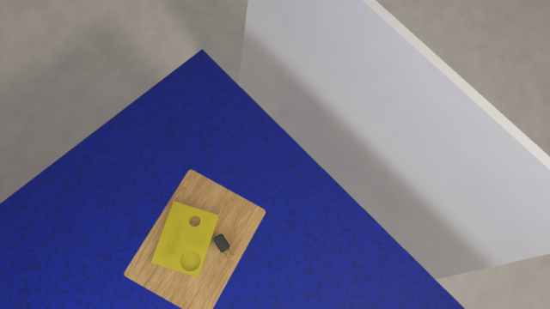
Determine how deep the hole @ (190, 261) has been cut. Around 0.008 m
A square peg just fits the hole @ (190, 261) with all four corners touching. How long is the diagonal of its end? Around 0.044 m
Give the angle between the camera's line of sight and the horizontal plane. Around 70°
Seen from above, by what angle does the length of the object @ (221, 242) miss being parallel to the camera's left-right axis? Around 55°
